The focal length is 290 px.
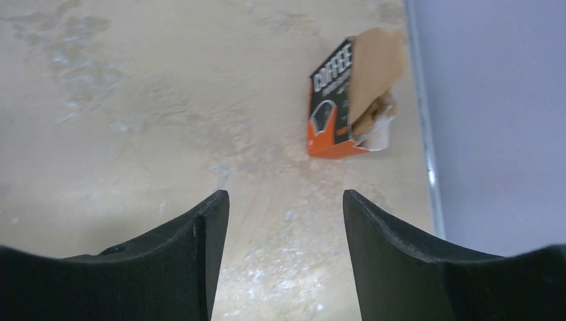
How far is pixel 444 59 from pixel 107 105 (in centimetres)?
55.7

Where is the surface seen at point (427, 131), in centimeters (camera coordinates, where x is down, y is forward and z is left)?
(-6.3, 53.6, -25.8)

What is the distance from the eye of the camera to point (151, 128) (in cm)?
43.3

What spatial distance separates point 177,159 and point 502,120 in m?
0.474

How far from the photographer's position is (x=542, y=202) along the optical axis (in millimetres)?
362

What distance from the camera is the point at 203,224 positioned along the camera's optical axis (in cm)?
10.4

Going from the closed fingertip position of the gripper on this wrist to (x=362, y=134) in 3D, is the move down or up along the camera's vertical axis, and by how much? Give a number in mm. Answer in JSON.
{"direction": "up", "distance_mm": 53}

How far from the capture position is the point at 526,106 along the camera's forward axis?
1.224ft

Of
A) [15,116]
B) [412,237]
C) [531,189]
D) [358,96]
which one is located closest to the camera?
[412,237]

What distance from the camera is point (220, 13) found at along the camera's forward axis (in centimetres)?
47.2

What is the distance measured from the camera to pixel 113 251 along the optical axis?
0.075m

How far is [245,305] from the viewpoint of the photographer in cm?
42.8

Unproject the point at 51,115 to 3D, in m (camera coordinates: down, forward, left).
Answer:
(-0.071, 0.410, 0.339)

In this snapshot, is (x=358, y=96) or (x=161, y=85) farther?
(x=161, y=85)

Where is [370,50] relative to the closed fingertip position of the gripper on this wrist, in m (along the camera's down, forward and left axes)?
(-0.142, 0.170, -0.093)

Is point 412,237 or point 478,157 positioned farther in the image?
point 478,157

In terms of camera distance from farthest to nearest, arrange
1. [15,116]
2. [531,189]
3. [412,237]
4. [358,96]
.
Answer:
1. [15,116]
2. [531,189]
3. [358,96]
4. [412,237]

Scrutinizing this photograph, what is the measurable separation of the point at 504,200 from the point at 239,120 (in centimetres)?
40.9

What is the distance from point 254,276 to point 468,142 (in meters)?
0.402

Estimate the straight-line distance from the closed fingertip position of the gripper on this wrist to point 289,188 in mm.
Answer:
311

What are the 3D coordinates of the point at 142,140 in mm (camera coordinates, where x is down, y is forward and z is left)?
(-37, 428, 217)

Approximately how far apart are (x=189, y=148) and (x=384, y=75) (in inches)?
11.62

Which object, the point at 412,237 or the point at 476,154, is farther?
the point at 476,154

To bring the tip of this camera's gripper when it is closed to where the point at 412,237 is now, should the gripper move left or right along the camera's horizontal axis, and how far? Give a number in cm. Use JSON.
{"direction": "right", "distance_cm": 3.8}

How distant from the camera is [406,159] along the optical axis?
0.502 metres

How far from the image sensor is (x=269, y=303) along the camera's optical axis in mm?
435

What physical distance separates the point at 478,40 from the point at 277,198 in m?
0.390
